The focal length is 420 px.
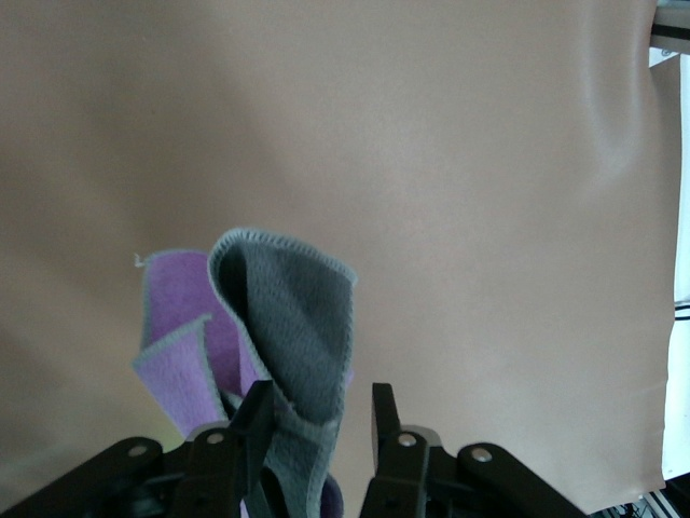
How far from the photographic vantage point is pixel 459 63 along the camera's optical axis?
1.326 feet

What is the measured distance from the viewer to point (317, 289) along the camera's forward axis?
162 mm

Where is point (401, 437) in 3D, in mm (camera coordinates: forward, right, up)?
(120, 15, -50)

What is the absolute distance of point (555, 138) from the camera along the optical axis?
0.465 m

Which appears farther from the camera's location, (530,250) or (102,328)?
(530,250)

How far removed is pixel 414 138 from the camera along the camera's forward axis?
1.443ft

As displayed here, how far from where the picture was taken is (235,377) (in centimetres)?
18.4

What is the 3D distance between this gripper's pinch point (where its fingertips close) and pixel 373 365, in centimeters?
47.2

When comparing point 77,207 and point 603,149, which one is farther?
point 603,149

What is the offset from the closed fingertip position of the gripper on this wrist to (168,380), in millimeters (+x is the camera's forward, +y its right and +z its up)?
(27, -72, 8)

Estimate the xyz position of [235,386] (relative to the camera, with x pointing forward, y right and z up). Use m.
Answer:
(0.183, -0.050, -0.054)

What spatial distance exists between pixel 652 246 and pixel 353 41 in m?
0.508

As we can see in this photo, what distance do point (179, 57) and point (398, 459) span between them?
1.244ft

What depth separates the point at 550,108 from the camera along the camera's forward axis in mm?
444

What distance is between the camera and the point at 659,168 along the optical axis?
0.511m

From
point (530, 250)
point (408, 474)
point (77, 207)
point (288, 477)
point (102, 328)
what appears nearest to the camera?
point (408, 474)

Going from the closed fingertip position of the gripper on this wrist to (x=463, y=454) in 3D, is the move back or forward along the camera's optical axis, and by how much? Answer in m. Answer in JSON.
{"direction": "back", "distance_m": 0.054}

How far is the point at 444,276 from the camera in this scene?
55.3 centimetres

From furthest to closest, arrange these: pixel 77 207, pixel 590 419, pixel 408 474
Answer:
pixel 590 419
pixel 77 207
pixel 408 474

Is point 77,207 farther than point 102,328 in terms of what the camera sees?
No

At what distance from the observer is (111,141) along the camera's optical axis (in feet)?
1.287

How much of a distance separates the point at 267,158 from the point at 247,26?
0.119 meters

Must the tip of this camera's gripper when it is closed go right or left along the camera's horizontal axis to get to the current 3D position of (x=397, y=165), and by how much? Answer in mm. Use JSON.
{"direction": "right", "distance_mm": 63}

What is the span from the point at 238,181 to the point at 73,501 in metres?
0.373

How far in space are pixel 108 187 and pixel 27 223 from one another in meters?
0.094

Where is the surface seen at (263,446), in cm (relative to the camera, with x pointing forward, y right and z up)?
(15.0, -3.1, -6.6)

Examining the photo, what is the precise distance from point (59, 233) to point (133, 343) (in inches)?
6.47
